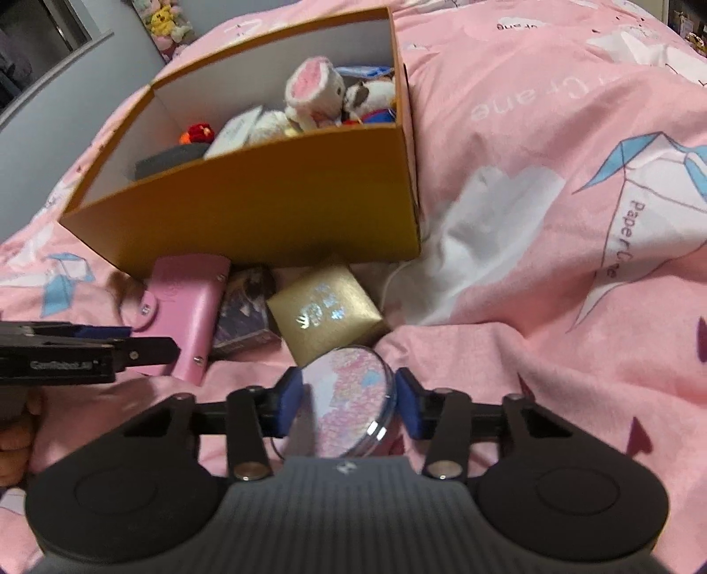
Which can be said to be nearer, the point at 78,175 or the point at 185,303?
the point at 185,303

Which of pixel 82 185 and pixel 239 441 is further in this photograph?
pixel 82 185

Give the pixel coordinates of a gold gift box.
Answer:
(325, 311)

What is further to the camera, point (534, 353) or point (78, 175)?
point (78, 175)

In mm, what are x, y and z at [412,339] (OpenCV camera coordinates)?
(35, 24, 179)

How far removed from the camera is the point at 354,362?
0.478ft

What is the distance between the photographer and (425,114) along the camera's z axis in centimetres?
23.5

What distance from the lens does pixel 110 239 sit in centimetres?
23.1

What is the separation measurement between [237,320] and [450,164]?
0.187m

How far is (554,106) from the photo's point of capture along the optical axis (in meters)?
0.142

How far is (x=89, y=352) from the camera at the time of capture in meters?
0.132

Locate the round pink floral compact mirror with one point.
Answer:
(342, 405)

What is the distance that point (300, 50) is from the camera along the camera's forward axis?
10.54 inches

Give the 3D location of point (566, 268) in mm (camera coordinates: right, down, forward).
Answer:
(94, -12, 120)

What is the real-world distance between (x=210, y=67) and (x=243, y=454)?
38.9cm

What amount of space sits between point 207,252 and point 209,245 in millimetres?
11

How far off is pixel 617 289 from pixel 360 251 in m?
0.165

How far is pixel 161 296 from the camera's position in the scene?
0.783 feet

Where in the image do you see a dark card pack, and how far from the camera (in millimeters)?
(244, 309), 236 millimeters

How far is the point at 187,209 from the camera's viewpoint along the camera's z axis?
19.4cm
